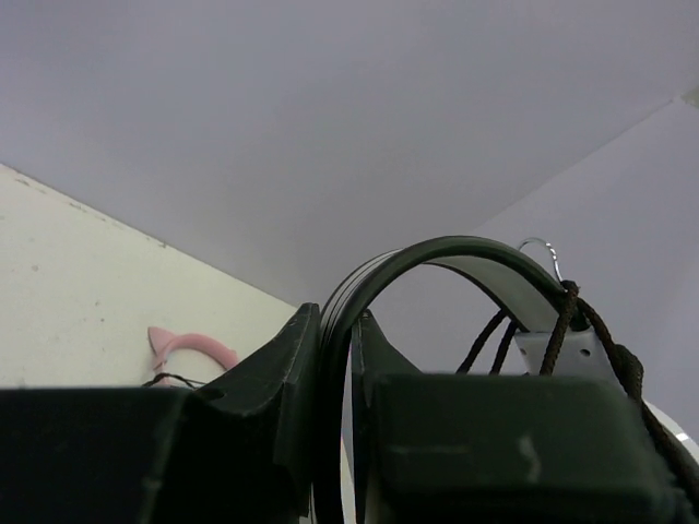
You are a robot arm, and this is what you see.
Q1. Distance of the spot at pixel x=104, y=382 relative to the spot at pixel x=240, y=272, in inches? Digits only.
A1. 15.1

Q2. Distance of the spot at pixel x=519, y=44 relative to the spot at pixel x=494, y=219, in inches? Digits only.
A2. 15.3

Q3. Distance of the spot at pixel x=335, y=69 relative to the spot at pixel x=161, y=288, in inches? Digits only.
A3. 18.0

